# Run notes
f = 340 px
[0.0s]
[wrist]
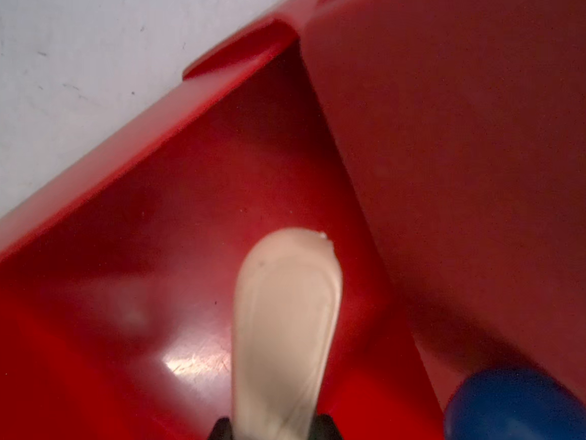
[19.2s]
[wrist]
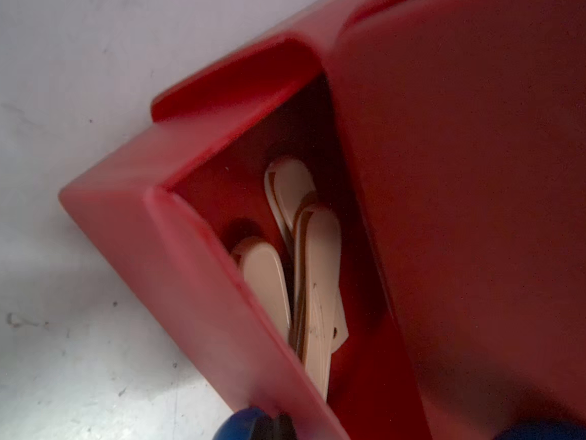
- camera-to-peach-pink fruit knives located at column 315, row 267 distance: 142 millimetres
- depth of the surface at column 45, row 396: 92 millimetres
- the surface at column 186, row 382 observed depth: 130 millimetres
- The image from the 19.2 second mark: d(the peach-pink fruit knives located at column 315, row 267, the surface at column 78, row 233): 87 millimetres
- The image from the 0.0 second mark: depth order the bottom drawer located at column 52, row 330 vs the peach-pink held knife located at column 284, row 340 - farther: the bottom drawer
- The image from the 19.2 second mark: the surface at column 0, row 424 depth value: 83 millimetres
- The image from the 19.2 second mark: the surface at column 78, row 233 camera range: 96 millimetres
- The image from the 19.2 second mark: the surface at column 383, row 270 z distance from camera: 79 millimetres
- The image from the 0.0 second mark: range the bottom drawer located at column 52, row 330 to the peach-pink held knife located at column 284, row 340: 87 millimetres
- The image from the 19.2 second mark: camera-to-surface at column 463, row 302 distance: 72 millimetres
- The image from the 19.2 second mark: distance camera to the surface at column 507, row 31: 47 millimetres
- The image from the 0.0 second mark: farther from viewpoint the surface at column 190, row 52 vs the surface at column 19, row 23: the surface at column 190, row 52
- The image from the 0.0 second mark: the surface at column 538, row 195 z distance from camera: 55 millimetres
